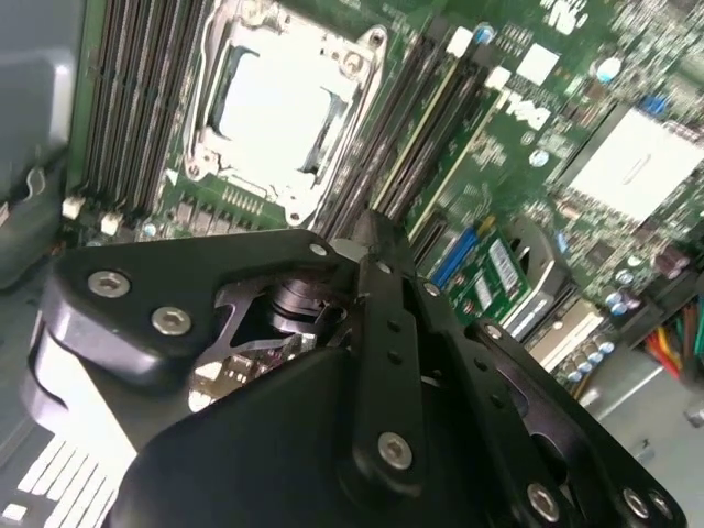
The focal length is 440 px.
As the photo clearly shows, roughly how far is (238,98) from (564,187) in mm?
161

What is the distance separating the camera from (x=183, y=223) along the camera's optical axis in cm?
23.8

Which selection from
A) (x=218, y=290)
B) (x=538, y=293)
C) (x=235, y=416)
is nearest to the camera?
(x=235, y=416)

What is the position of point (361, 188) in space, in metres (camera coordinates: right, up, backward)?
(0.005, 0.036, -0.219)

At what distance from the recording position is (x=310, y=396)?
7.6cm

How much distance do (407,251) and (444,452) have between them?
8.1 centimetres

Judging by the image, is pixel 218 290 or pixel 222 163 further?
pixel 222 163

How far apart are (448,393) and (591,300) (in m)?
0.191

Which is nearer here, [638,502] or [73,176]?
[638,502]

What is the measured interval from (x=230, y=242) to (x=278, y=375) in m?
0.037

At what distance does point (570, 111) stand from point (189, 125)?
17.7 centimetres

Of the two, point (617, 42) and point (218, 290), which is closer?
point (218, 290)

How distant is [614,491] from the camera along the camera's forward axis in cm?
8.1

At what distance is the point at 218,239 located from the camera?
0.100 metres

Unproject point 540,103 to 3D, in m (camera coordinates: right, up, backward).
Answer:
(0.085, 0.070, -0.194)

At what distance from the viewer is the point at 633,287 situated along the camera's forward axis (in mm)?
240

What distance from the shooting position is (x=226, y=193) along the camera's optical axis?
22.7 centimetres

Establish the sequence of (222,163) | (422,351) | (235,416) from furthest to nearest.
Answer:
(222,163)
(422,351)
(235,416)

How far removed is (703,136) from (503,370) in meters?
0.165

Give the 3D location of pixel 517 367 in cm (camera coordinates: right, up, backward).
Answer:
(4.2, -2.7, -11.0)

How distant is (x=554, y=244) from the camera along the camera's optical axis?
0.173m

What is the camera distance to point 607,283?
0.240 m

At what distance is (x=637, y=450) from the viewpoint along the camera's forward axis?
0.228m
